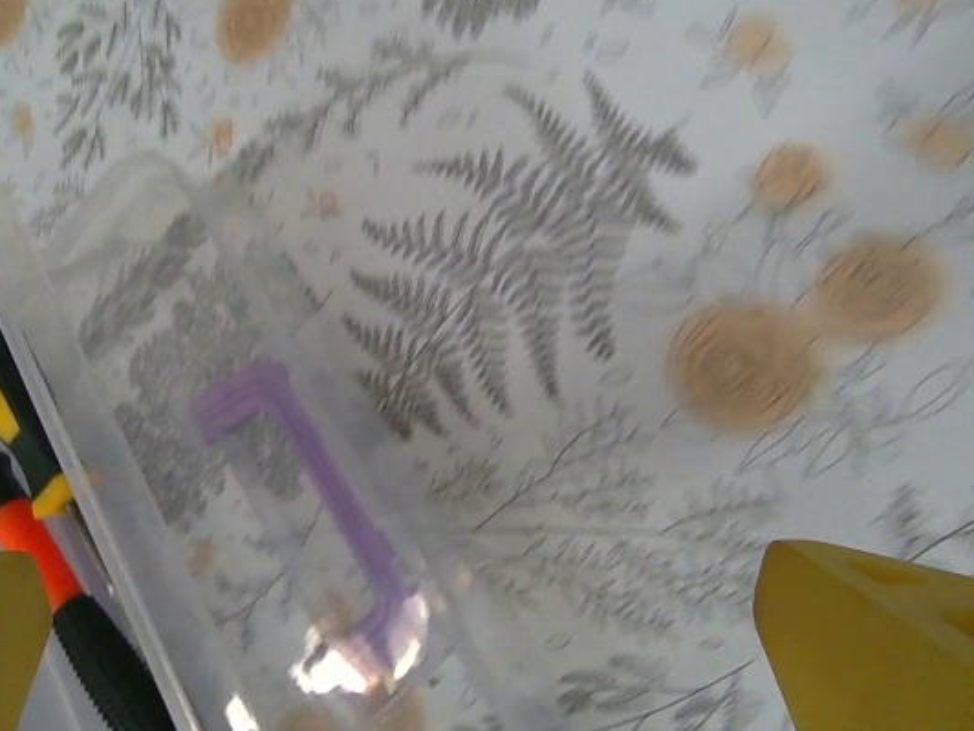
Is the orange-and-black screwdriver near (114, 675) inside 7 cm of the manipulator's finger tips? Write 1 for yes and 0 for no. 0
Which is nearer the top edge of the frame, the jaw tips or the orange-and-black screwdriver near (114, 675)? the jaw tips
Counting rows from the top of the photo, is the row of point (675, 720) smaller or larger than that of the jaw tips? larger
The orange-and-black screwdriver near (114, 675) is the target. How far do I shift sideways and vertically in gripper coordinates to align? left 6.7 cm, then down 7.8 cm
